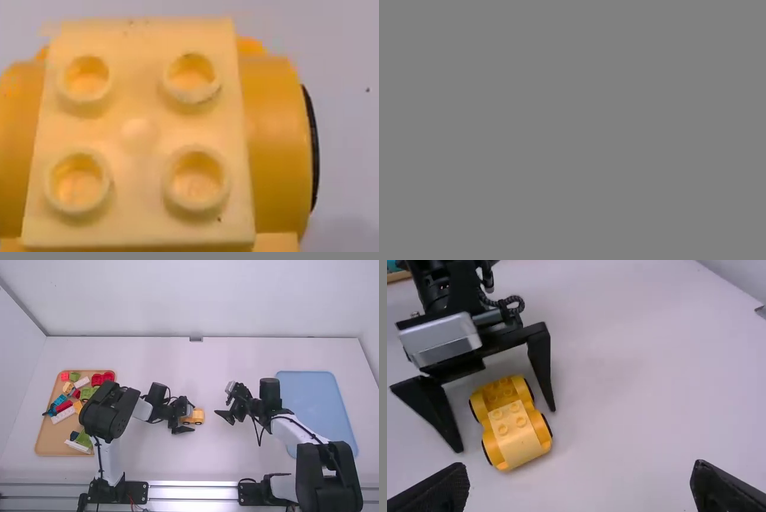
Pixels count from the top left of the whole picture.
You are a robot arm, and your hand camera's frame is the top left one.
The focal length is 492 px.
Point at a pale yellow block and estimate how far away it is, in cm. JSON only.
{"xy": [139, 238], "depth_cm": 6.7}
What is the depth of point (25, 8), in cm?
13.8
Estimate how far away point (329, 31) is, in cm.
13.1
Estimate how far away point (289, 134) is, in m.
0.082
